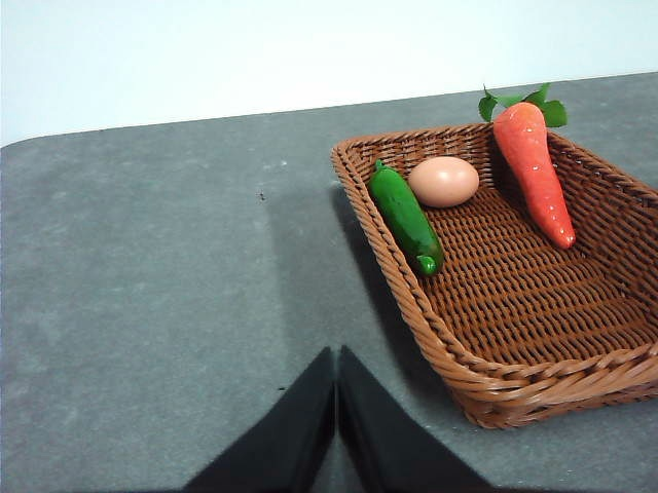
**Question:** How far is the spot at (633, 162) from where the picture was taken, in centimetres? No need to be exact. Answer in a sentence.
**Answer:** From where the picture was taken, the spot at (633, 162) is about 50 cm away.

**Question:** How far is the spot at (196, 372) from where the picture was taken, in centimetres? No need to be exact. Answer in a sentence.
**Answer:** From where the picture was taken, the spot at (196, 372) is about 28 cm away.

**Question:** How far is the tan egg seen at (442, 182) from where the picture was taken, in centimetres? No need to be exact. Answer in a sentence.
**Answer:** From where the picture was taken, the tan egg seen at (442, 182) is about 39 cm away.

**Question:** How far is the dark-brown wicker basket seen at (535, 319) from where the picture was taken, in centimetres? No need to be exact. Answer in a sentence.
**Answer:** From where the picture was taken, the dark-brown wicker basket seen at (535, 319) is about 29 cm away.

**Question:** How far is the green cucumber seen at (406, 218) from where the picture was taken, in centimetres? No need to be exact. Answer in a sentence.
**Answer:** From where the picture was taken, the green cucumber seen at (406, 218) is about 35 cm away.

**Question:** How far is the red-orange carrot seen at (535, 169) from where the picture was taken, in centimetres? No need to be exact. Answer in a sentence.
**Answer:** From where the picture was taken, the red-orange carrot seen at (535, 169) is about 38 cm away.

